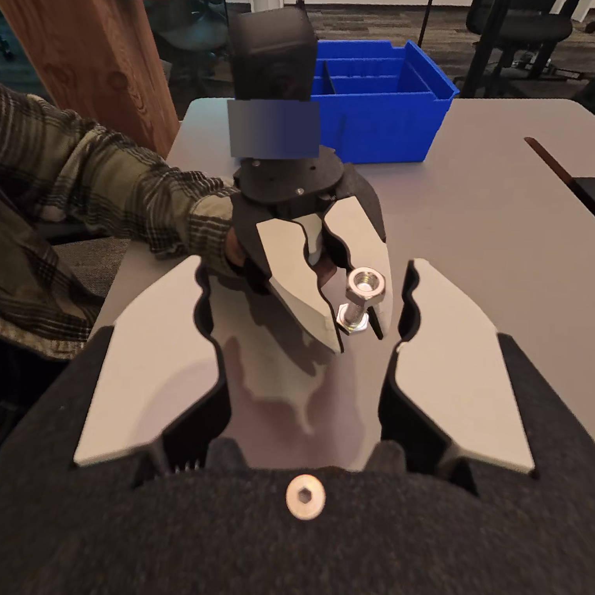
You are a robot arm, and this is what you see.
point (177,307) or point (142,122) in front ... Point (177,307).
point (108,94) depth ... 59.9 cm.
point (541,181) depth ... 43.3 cm.
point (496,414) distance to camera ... 6.6 cm.
